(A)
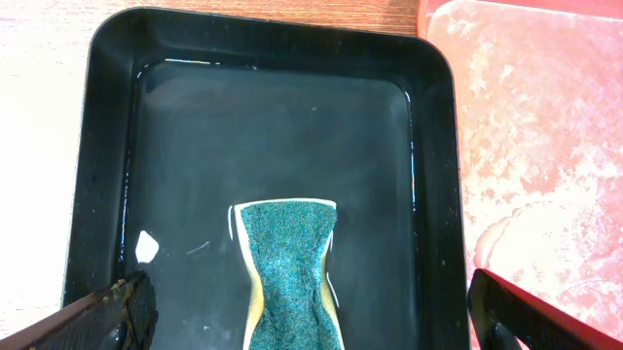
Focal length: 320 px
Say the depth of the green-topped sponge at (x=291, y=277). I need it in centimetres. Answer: 15.6
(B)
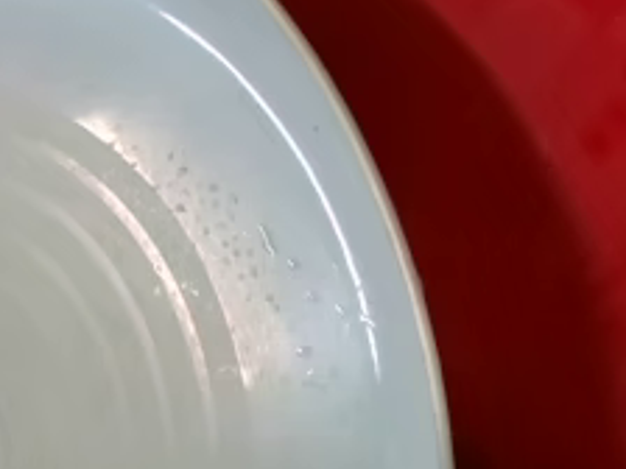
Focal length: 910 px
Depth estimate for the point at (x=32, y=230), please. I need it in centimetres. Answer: 14.0
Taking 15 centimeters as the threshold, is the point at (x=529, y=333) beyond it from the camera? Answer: No
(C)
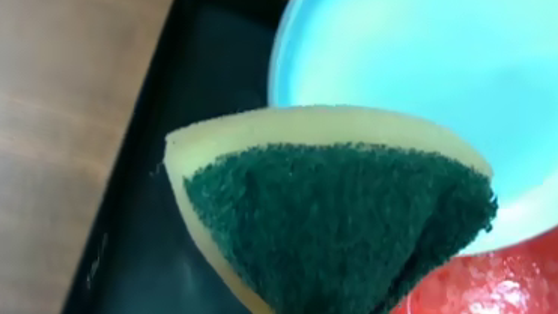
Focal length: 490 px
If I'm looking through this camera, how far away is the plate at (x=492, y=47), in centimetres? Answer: 21.5
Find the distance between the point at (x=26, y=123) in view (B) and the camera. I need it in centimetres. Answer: 14.0
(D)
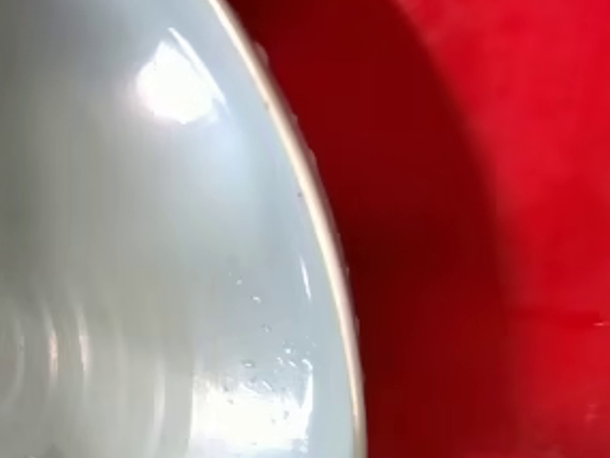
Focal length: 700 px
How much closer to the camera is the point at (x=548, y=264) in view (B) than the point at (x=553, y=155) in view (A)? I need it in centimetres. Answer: 11.8
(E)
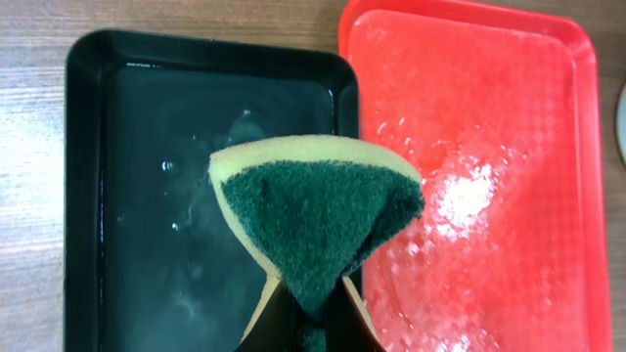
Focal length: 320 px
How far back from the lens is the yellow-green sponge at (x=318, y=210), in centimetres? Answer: 7.8
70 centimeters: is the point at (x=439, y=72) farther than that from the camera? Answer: No
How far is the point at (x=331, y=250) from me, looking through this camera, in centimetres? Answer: 7.8
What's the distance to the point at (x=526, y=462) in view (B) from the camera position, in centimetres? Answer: 11.0
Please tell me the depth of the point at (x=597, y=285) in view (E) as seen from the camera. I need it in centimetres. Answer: 33.4
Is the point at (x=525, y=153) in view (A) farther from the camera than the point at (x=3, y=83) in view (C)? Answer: No
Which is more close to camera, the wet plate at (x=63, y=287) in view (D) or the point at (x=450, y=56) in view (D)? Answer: point at (x=450, y=56) in view (D)
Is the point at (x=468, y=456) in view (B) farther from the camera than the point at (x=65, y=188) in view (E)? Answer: No
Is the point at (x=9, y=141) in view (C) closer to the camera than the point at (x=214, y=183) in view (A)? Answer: No
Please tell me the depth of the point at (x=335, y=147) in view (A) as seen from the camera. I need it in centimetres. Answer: 19.9
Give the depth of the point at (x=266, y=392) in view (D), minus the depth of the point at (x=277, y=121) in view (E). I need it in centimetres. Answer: -14.5
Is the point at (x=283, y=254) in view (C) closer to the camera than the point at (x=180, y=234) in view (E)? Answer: Yes
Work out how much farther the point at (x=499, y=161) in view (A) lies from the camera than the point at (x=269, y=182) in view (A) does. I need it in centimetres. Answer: 3.0
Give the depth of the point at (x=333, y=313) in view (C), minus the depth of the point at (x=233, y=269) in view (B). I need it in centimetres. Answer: -4.6
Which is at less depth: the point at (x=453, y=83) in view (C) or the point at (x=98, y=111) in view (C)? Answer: point at (x=453, y=83) in view (C)
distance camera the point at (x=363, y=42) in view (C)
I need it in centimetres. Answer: 20.8
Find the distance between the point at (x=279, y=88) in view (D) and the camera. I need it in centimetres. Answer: 10.0
